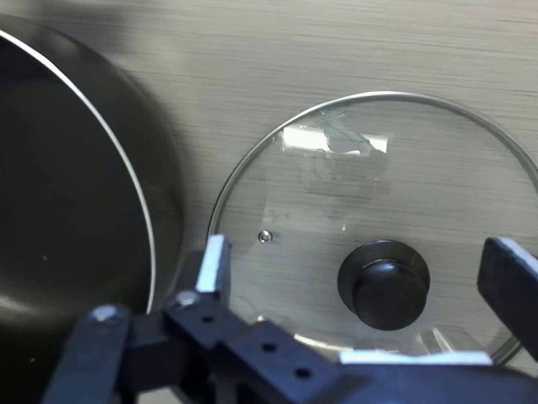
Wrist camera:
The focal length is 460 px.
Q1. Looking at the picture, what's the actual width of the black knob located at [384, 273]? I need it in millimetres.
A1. about 56 mm

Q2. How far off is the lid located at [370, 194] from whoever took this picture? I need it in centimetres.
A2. about 32.4 cm

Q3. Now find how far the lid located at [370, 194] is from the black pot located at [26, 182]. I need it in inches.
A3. about 10.0 in

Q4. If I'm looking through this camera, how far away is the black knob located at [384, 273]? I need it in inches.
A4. about 10.9 in

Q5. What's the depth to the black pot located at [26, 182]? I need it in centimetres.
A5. about 34.4 cm

